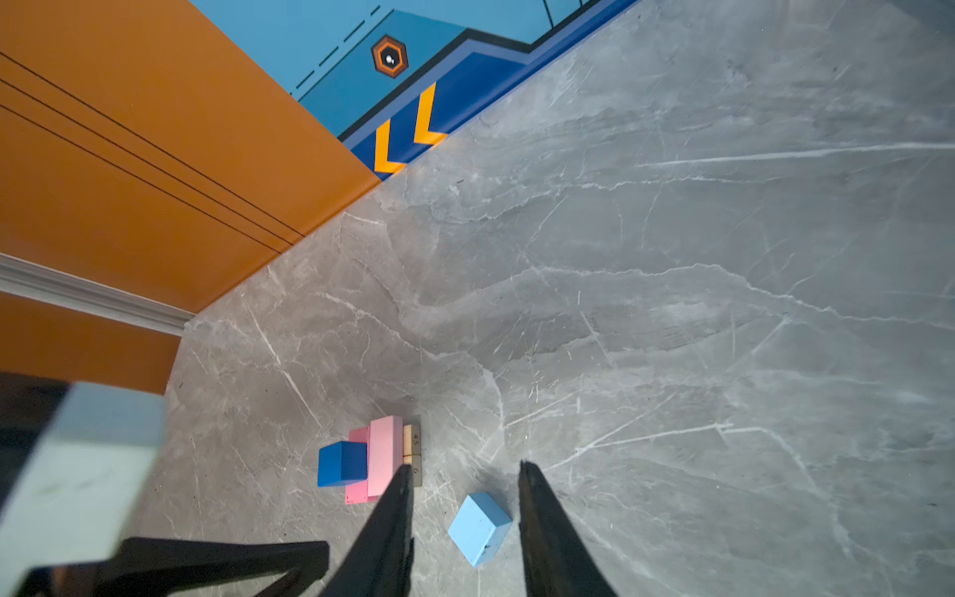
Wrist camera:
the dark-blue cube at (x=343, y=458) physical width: 4.2 cm
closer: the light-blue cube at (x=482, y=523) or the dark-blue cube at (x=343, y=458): the light-blue cube
